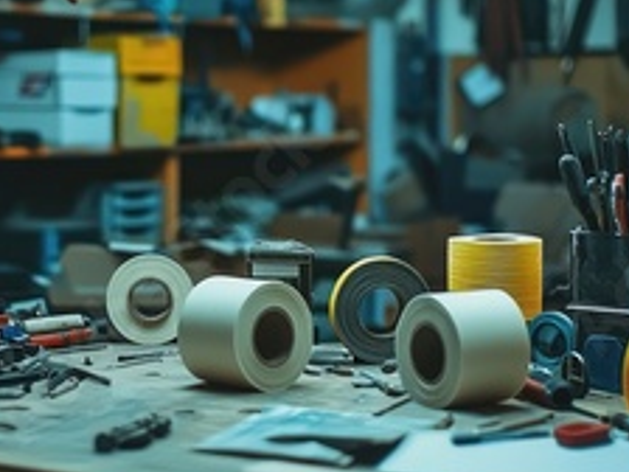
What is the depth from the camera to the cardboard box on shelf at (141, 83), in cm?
421.9
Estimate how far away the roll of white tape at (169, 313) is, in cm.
205.1
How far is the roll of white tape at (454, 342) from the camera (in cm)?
158.8
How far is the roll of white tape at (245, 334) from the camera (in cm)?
173.0
